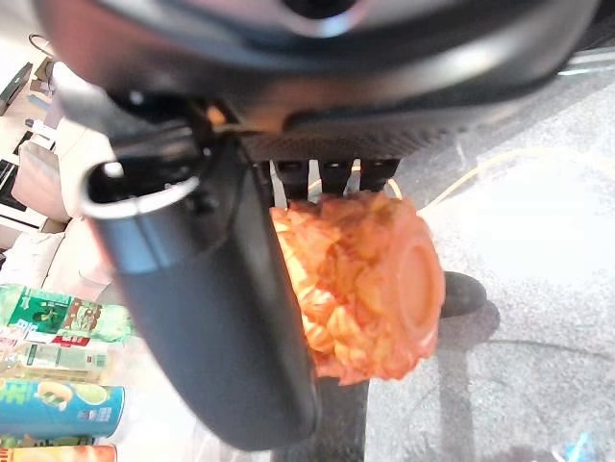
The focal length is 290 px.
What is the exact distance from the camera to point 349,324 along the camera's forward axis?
9.8cm

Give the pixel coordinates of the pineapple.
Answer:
(371, 284)

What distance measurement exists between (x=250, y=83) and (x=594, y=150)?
7.88 inches

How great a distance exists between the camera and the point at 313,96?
0.049 m

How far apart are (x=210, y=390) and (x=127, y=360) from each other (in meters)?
0.460

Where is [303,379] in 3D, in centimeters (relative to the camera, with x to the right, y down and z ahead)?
(-0.1, 3.4, 7.2)

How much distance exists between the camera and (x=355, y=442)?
0.191m

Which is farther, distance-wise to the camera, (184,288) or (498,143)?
(498,143)

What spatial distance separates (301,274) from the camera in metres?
0.109

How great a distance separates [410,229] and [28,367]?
47.8 centimetres

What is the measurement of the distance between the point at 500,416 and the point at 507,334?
4.0 centimetres

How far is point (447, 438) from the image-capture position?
0.154 meters

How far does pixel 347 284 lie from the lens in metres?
0.102

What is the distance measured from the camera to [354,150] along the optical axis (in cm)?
8.0

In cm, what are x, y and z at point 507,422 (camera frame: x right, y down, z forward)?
(9.7, 8.6, 13.9)

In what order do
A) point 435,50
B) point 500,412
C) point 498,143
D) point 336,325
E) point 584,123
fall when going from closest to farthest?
point 435,50 < point 336,325 < point 500,412 < point 584,123 < point 498,143

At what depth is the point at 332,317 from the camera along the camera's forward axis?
0.328 feet
